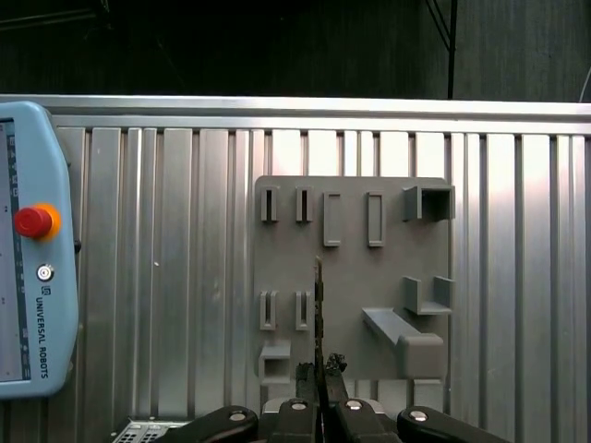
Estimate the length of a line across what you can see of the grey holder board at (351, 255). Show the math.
Physical span ≈ 21.4 cm
Edges: (348, 378), (354, 177)
Span in the image = √((354 − 348)² + (378 − 177)²) = 201 px
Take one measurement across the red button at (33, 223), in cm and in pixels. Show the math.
Physical span ≈ 2.7 cm
Edges: (33, 208), (33, 237)
Span in the image = 237 − 208 = 29 px
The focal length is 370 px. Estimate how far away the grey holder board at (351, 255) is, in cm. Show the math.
Distance from the camera = focal length × physical span / span in the image = 370 × 21.4 / 201 = 39.4 cm
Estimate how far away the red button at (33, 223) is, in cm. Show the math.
Distance from the camera = focal length × physical span / span in the image = 370 × 2.7 / 29 = 34.4 cm
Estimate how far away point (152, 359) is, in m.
0.393
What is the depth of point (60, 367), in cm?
35.6
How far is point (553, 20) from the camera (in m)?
1.258
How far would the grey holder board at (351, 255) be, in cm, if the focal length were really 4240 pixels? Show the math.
Distance from the camera = focal length × physical span / span in the image = 4240 × 21.4 / 201 = 451.4 cm
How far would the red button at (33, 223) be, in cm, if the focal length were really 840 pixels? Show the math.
Distance from the camera = focal length × physical span / span in the image = 840 × 2.7 / 29 = 78.2 cm
